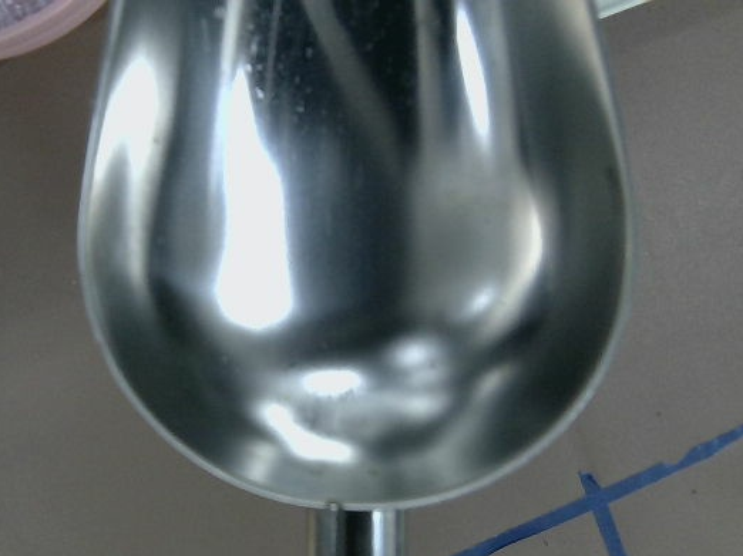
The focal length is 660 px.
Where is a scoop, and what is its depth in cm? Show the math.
Location: (355, 216)
Edges: (100, 341), (614, 341)
Size in pixels = 614 − 100 = 514 px
Physical size ≈ 8.0 cm
Depth = focal length × physical size ÷ size in pixels = 660 × 8.0 ÷ 514 = 10.3 cm
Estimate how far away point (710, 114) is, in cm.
36.5
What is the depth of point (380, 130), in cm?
10.3
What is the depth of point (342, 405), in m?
0.098
